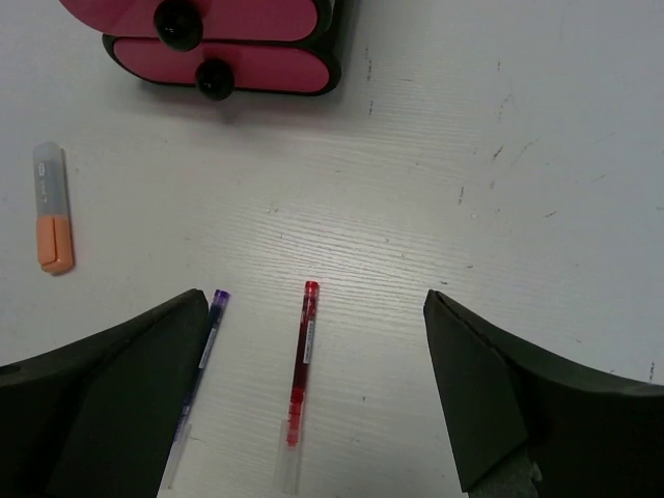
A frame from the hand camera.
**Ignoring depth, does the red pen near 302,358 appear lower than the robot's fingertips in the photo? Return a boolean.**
true

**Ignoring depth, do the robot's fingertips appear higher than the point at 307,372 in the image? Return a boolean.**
true

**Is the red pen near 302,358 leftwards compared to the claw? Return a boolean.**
true

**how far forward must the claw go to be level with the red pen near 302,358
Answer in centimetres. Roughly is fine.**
4 centimetres

